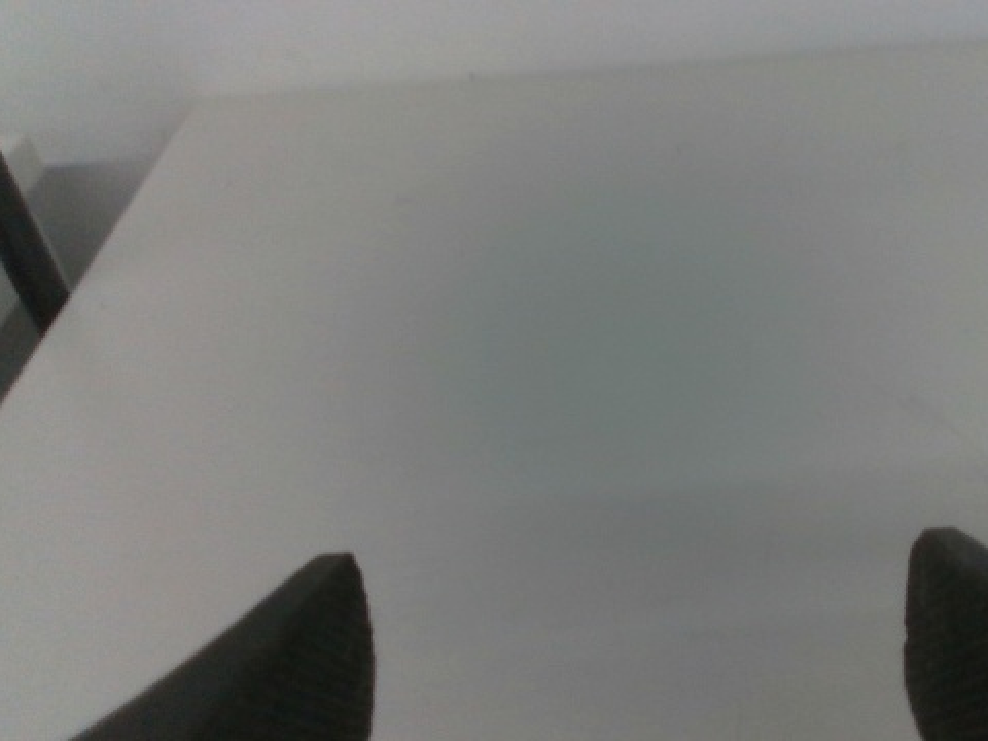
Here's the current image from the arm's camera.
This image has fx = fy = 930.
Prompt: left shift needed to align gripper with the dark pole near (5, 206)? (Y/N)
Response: Y

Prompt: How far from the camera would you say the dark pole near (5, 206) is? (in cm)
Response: 39.5 centimeters

